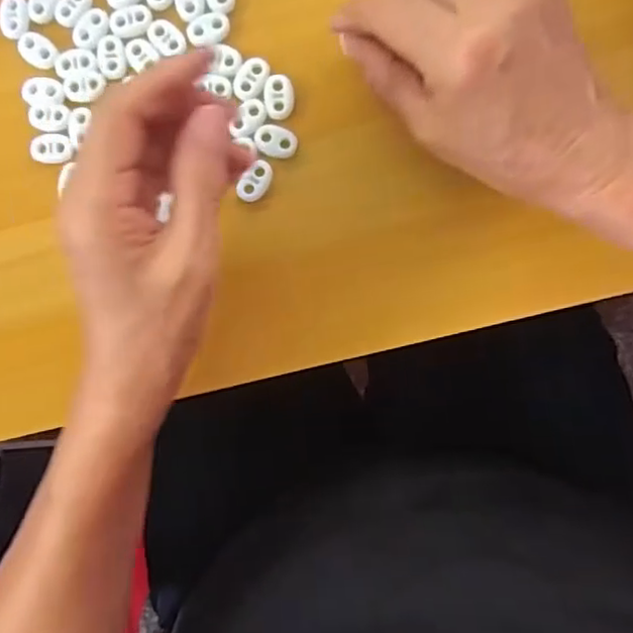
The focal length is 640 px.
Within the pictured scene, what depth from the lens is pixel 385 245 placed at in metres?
0.36

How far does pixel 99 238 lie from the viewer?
0.772 feet

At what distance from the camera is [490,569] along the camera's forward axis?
313mm

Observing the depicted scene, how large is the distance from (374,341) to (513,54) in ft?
0.53

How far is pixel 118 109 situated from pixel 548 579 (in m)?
0.27

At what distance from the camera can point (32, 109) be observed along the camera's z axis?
1.057ft

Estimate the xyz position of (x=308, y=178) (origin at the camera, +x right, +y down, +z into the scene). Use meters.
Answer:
(-0.009, -0.074, 0.346)

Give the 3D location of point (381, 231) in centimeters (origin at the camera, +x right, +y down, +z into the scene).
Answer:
(3.0, -4.7, 35.8)

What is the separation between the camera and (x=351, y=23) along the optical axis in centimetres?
29.3

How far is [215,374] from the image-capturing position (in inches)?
13.64

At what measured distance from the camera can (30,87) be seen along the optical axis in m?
0.32

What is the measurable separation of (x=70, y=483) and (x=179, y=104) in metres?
0.17

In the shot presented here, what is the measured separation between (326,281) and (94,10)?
7.49 inches

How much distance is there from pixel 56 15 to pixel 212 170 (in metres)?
0.16

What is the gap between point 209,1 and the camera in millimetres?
328

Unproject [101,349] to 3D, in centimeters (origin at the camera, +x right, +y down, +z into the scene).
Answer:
(-9.3, 1.4, 25.9)

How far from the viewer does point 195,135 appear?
246 millimetres
